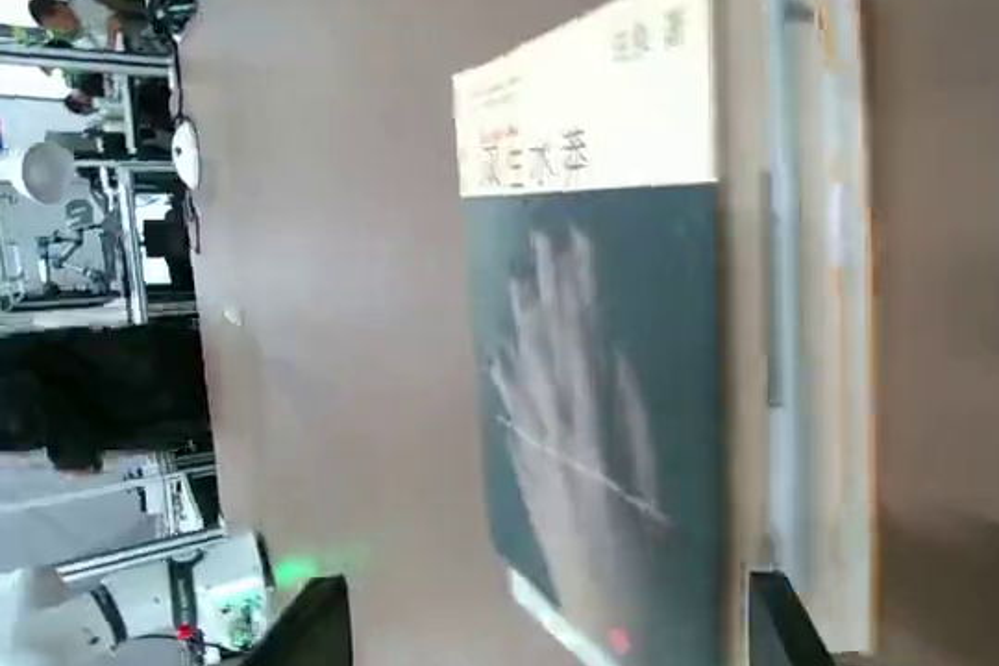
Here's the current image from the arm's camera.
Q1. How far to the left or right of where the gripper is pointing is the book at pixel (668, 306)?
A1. It comes to 2.8 centimetres right.

